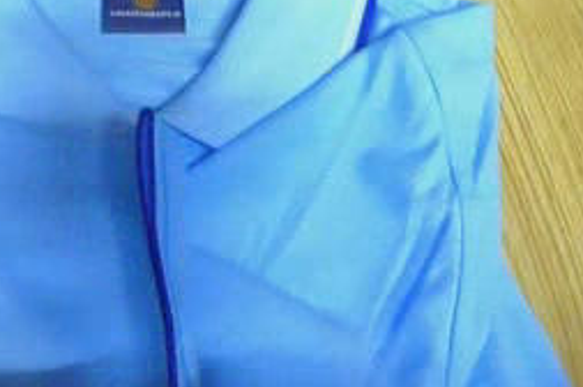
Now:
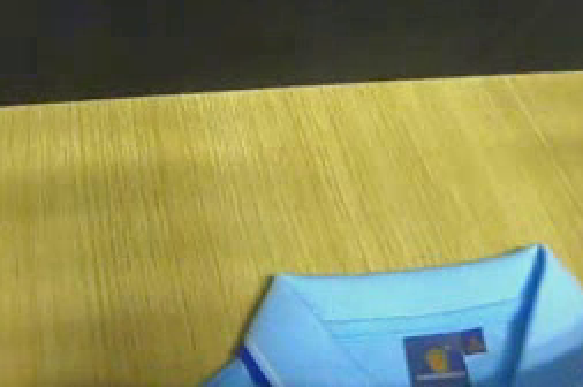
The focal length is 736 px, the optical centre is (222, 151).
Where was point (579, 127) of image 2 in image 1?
out of view
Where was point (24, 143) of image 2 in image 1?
out of view
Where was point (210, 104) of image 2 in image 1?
out of view
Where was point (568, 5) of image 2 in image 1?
out of view
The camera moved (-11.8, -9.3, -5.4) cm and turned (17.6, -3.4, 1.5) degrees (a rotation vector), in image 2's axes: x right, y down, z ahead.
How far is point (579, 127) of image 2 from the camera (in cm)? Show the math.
Same point in image 1: out of view, so can't triangulate
Depth by eye ≈ 45.1 cm
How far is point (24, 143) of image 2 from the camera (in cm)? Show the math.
Same point in image 1: out of view, so can't triangulate
Depth by eye ≈ 41.2 cm
